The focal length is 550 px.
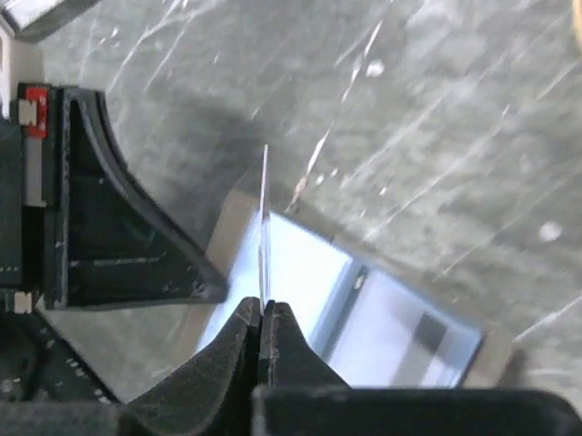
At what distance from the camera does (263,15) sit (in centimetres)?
31.2

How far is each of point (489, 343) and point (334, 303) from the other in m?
0.07

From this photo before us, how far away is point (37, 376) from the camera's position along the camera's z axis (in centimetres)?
40.0

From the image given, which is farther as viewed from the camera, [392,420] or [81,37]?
[81,37]

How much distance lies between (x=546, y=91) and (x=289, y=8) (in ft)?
0.47

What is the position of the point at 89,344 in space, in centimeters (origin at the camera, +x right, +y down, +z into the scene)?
(-14.1, 8.9, 37.7)

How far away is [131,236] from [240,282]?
2.75 inches

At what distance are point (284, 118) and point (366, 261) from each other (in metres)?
0.09

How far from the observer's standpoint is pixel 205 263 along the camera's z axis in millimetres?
277

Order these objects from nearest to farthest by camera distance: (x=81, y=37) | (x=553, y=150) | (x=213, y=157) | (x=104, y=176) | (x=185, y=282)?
(x=553, y=150) < (x=104, y=176) < (x=185, y=282) < (x=213, y=157) < (x=81, y=37)

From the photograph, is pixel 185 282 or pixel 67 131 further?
pixel 185 282

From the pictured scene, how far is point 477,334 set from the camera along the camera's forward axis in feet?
0.74

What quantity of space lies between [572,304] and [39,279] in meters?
0.23

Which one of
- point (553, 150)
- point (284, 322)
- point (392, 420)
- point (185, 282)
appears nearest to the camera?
point (392, 420)

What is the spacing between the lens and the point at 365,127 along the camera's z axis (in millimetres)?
272

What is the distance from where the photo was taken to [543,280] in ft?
0.73

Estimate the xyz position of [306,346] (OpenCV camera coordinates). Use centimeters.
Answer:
(0.3, 2.6, 10.7)

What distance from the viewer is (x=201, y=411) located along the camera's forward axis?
7.4 centimetres

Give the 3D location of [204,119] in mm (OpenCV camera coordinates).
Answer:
(-52, -59, 332)

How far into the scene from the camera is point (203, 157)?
1.081ft

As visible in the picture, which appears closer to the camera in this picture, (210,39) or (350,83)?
(350,83)

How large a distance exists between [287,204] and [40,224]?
0.12 metres

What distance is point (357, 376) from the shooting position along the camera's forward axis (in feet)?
0.81
